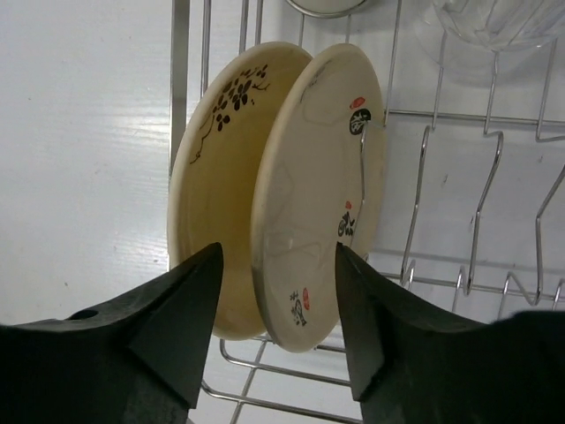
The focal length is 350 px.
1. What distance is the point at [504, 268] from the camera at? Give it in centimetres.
about 24.6 centimetres
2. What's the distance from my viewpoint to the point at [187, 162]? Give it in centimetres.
about 12.2 centimetres
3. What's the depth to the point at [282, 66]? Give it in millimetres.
about 164 millimetres
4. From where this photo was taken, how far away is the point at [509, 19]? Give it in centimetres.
about 15.3 centimetres
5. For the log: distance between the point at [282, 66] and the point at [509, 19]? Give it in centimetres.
about 10.4 centimetres
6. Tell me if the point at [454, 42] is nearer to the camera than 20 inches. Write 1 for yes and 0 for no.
1
